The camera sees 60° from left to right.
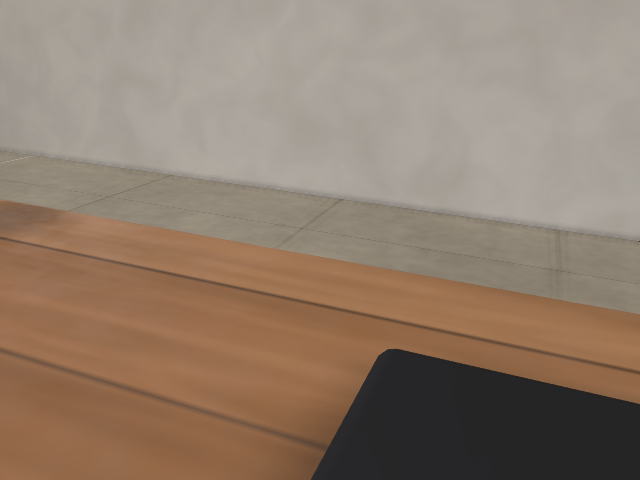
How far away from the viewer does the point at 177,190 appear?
3.346 m

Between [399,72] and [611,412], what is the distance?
2.935m

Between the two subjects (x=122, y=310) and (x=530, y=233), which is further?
(x=530, y=233)

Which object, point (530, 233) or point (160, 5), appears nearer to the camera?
point (530, 233)

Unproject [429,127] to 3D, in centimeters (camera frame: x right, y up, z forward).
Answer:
(59.0, 60.6, 298.2)

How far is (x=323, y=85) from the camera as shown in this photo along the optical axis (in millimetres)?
3123

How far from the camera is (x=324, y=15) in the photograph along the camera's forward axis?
3000 millimetres

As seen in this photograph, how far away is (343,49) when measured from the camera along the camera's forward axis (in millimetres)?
3019

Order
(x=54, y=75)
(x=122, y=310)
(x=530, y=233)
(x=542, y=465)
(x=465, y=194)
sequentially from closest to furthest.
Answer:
1. (x=542, y=465)
2. (x=122, y=310)
3. (x=530, y=233)
4. (x=465, y=194)
5. (x=54, y=75)

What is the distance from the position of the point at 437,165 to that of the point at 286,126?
918mm

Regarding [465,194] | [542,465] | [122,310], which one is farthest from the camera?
[465,194]

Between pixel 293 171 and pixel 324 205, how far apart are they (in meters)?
0.345

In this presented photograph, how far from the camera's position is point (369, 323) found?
0.328 meters

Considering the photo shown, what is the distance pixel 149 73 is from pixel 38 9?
0.927m

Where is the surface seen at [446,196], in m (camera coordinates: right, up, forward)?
(0.700, 0.241, 3.065)

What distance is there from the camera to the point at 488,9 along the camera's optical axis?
2.703 meters

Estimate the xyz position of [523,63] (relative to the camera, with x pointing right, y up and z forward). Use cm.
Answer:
(100.0, 86.7, 272.1)

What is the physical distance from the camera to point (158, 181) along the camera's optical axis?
3527 mm

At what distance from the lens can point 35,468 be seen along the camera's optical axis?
21.1 cm

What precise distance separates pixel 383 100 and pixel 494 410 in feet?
9.733

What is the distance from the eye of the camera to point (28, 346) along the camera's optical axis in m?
0.290

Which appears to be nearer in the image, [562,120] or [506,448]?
[506,448]

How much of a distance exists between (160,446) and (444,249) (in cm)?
243.4
